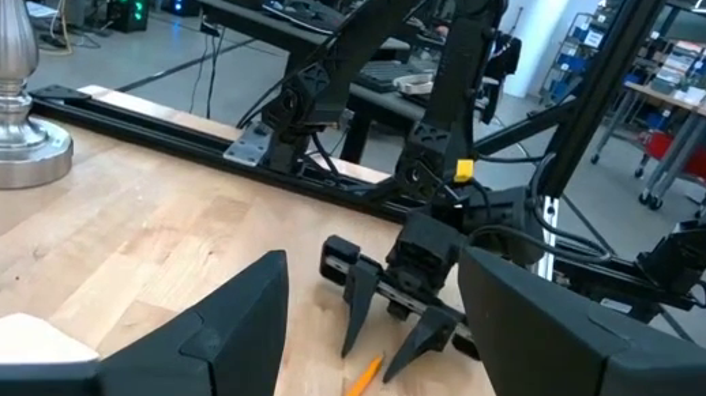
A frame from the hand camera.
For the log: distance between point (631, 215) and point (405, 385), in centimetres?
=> 379.7 cm
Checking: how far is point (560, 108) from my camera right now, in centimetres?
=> 56.0 cm
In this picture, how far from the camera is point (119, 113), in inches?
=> 25.3 in
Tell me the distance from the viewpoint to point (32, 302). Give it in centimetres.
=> 33.2 cm
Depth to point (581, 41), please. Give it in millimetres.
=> 4856 mm
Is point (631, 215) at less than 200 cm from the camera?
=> no
